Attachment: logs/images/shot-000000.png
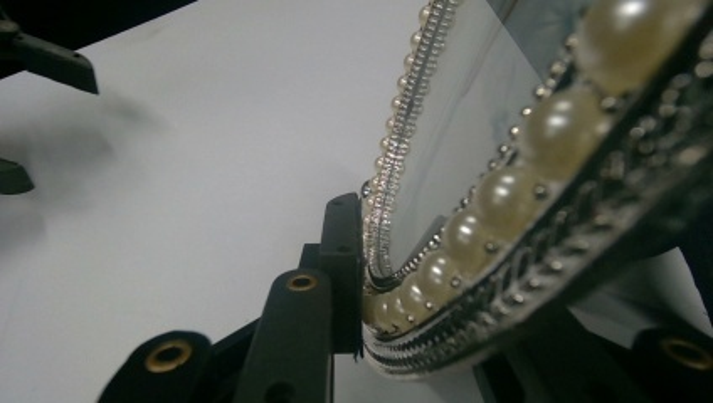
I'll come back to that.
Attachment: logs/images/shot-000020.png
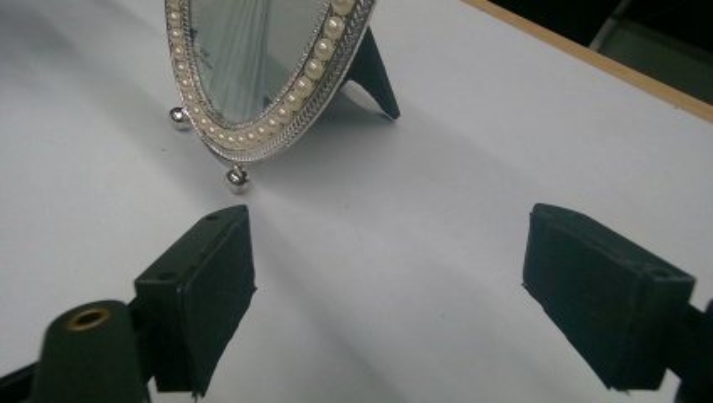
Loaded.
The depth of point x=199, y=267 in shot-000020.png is 6.8 cm.
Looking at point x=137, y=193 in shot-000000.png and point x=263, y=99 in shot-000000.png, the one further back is point x=263, y=99 in shot-000000.png.
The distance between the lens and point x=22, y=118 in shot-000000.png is 28.8 cm.
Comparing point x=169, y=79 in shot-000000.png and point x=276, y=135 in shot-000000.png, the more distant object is point x=169, y=79 in shot-000000.png.
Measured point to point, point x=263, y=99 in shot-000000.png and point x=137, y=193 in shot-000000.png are 9.9 cm apart.
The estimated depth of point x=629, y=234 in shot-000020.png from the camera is 20.8 cm.
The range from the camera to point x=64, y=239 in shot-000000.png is 18.8 cm.
